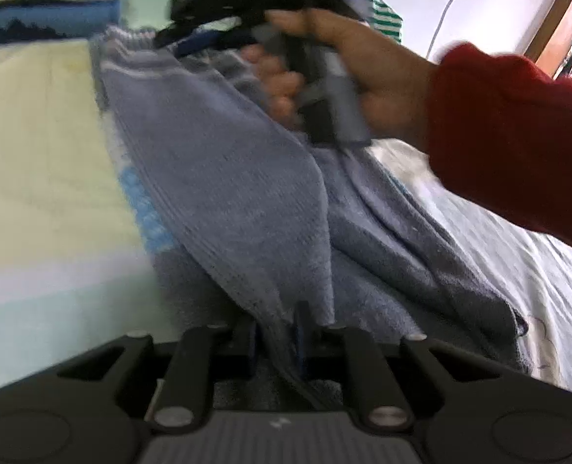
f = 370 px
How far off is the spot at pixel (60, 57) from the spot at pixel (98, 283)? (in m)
That's roughly 0.276 m.
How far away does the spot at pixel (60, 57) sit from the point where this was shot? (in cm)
Depth: 29.1 cm.
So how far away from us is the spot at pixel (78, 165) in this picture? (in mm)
Around 212 mm.
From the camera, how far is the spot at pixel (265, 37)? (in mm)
Its depth is about 230 mm.
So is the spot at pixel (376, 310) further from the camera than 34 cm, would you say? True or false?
False
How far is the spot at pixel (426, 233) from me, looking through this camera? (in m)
The spot at pixel (426, 233) sits about 0.248 m away.
